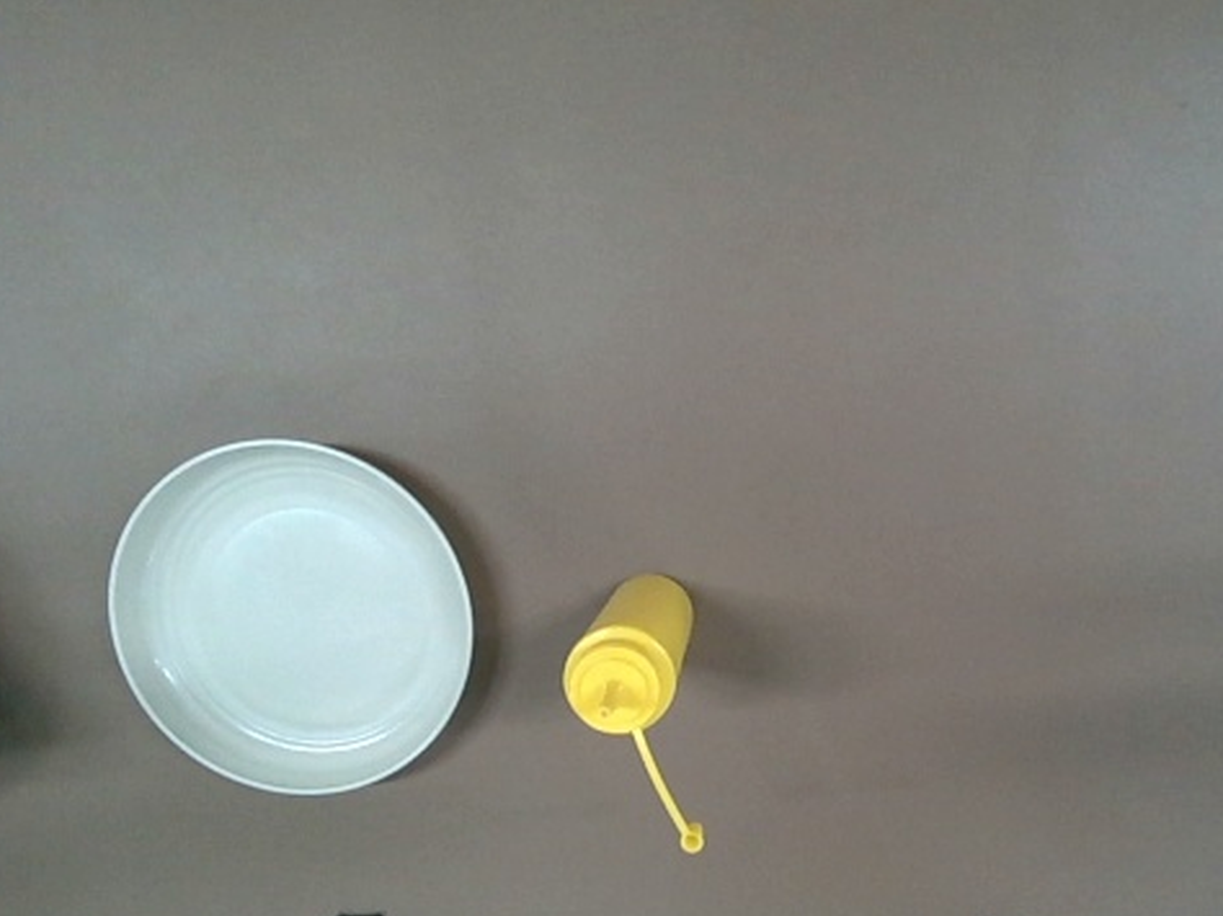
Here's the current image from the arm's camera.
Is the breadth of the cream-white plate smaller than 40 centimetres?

yep

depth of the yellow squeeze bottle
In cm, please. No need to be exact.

42 centimetres

